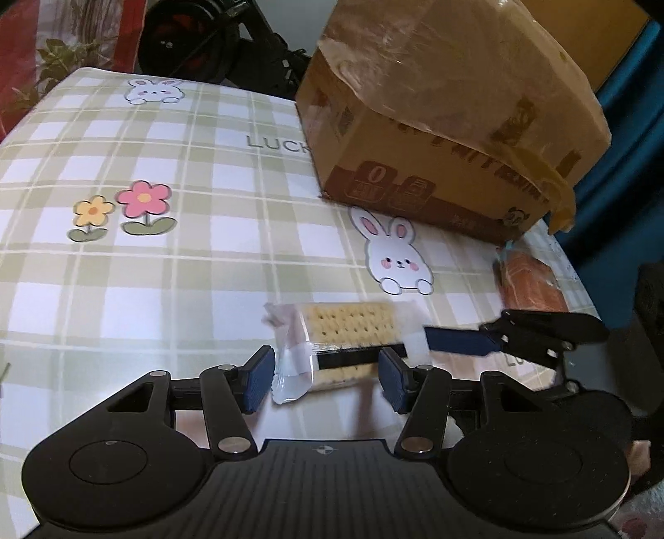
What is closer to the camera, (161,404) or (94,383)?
(161,404)

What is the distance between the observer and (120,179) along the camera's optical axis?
0.597 ft

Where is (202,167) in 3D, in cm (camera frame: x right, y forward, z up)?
(-10.3, 22.3, 9.0)

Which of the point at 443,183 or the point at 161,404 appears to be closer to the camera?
the point at 161,404

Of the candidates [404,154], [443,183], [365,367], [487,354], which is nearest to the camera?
[365,367]

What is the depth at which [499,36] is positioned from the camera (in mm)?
128

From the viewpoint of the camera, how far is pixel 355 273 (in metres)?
0.238

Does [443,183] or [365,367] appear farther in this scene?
[443,183]

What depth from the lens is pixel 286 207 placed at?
24.0 cm

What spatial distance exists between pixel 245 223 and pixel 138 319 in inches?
4.01

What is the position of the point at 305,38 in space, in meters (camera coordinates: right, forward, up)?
(-0.106, 1.006, 1.002)

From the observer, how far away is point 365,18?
0.196 meters

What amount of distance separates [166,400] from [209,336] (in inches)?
3.49

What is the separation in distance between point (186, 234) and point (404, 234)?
0.644 ft

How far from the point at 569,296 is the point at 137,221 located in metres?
0.615

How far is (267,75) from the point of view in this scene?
0.878m

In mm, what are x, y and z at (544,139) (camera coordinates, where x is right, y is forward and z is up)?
(184, 201, 120)

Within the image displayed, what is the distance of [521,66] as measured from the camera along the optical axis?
0.144 metres

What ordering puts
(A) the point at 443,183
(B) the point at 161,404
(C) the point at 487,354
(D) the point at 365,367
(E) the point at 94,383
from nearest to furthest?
1. (B) the point at 161,404
2. (E) the point at 94,383
3. (D) the point at 365,367
4. (C) the point at 487,354
5. (A) the point at 443,183

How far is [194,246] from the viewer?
18.4 centimetres

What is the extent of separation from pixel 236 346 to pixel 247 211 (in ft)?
0.341

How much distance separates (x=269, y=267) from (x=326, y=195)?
0.329 ft

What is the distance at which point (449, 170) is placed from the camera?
0.815 ft
